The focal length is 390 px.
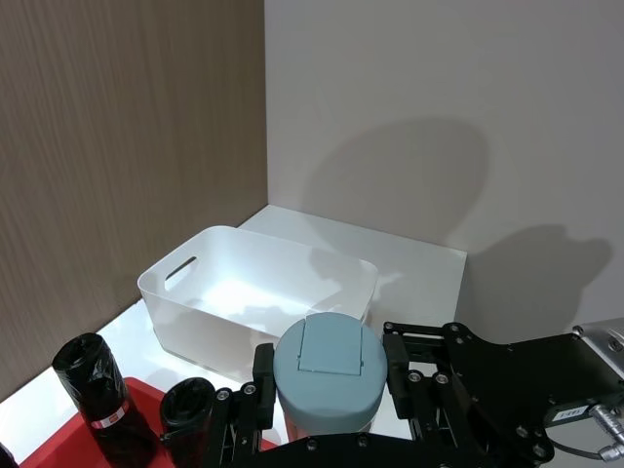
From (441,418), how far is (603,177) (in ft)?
2.15

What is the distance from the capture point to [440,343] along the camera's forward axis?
23.5cm

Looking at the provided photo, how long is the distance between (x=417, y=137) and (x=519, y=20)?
9.25 inches

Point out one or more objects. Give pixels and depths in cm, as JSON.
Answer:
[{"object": "white box", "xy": [255, 302], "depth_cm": 63.6}]

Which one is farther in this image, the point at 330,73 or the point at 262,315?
the point at 330,73

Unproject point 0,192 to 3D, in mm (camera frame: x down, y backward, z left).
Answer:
(-39, -412, 339)

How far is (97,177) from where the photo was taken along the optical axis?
0.52 m

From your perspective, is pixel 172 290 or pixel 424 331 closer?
pixel 424 331

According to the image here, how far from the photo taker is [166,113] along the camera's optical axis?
1.956 ft

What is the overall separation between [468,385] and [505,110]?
22.45 inches

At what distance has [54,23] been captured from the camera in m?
0.42

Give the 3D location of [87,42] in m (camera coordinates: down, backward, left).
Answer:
(-0.224, -0.457, 0.272)

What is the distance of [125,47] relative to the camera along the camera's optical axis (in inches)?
19.84

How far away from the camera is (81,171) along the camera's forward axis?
19.32 inches

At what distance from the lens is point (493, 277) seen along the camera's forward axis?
2.509ft

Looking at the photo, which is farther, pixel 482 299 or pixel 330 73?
pixel 482 299

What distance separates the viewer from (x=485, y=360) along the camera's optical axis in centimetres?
22.2

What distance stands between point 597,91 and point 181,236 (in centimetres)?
71.9
